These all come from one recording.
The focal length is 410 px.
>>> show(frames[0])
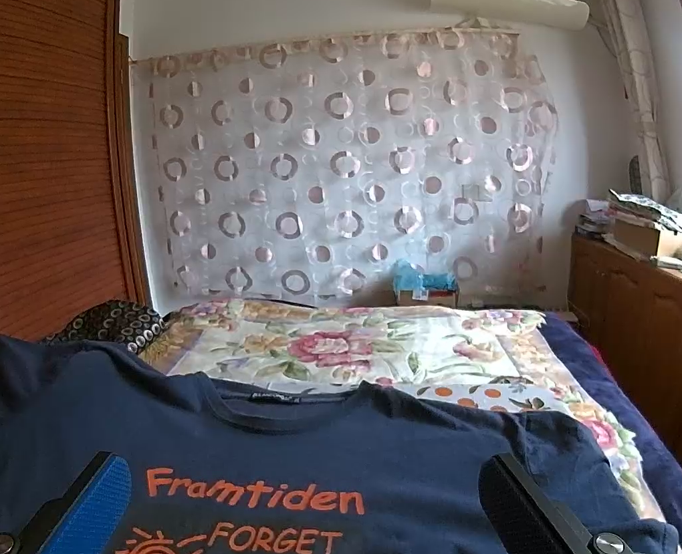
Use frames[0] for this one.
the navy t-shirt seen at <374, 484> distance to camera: 0.29 m
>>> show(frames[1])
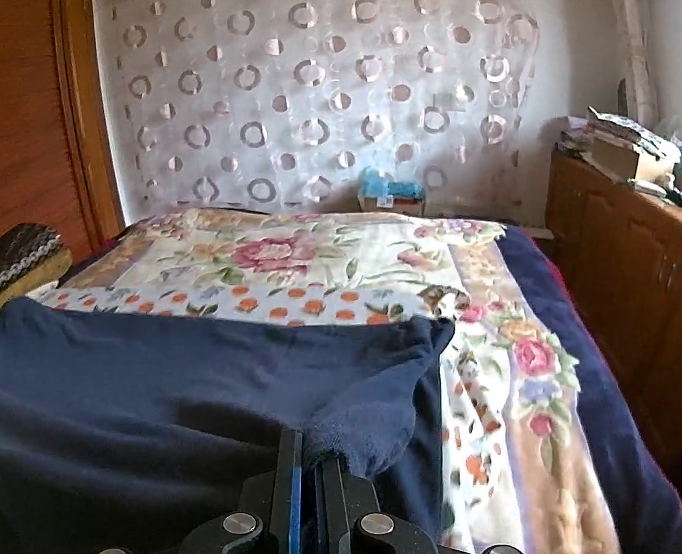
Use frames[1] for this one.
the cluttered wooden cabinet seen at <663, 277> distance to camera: 1.08 m
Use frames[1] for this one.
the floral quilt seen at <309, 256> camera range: 1.23 m
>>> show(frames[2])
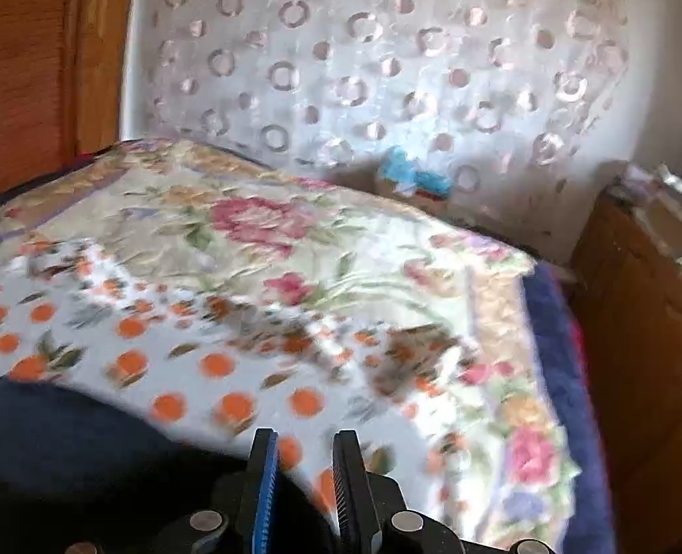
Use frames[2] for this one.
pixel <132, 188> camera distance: 0.95 m
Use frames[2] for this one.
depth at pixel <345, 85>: 1.67 m
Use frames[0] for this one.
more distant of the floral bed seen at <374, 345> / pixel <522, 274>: pixel <522, 274>
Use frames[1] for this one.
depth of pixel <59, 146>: 1.06 m
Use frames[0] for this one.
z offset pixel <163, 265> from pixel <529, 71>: 0.44 m
